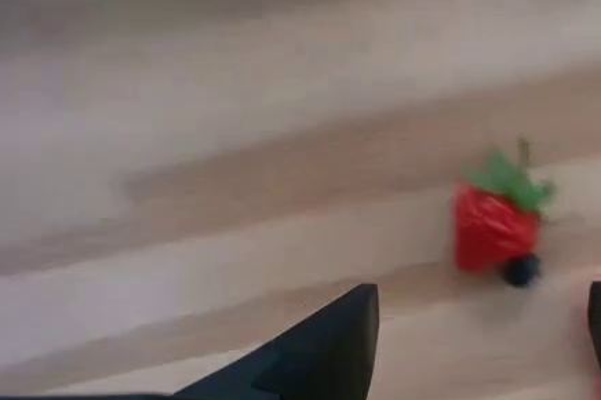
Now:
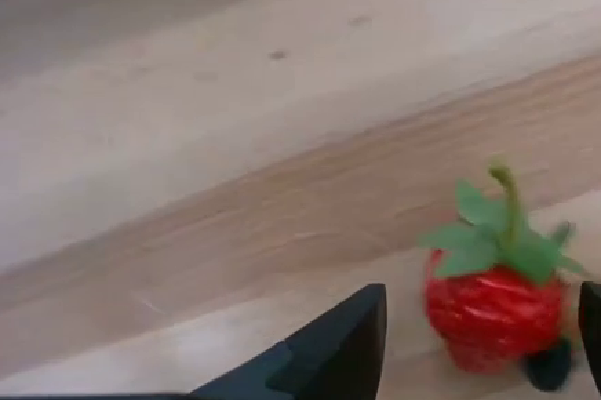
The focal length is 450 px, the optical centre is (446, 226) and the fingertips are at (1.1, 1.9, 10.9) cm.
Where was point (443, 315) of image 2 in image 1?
[469, 220]
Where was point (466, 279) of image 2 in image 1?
[487, 199]
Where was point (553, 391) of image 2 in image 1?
[521, 286]
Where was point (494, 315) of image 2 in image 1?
[500, 225]
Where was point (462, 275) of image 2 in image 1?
[485, 195]
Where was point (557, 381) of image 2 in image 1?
[524, 279]
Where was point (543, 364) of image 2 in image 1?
[518, 266]
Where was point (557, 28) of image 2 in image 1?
[538, 54]
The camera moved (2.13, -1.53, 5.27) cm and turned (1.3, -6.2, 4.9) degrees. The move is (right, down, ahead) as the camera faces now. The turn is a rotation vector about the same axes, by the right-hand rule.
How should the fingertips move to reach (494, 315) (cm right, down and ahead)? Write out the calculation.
Same point in image 1: (500, 225)
Lens distortion: small
Corrected for the turn = (500, 225) rotated by (-1.3, 6.2, -4.9) degrees = (550, 228)
Shift in y = 228 − 315 = -87 px
Pixels from centre = 228 − 226 = 2 px
Depth = (focal length × move down − pixels from centre × move ahead) ÷ shift = (450 × (-1.53) − 2 × 5.27) ÷ (-87) = (-688.5 − 10.54) ÷ (-87) = -699.04 ÷ (-87) = 8.0 cm
Right of the camera = (x − centre x) × depth ÷ focal length = (494 − 446) × 8.0 ÷ 450 = 0.9 cm
Down from the camera = (y − centre y) × depth ÷ focal length = (315 − 226) × 8.0 ÷ 450 = 1.6 cm
Offset = (right, down, depth) − fingertips = (0.9, 1.6, 8.0) − (1.1, 1.9, 10.9) = (-0.2, -0.3, -2.9) cm
Between the fingers? maybe
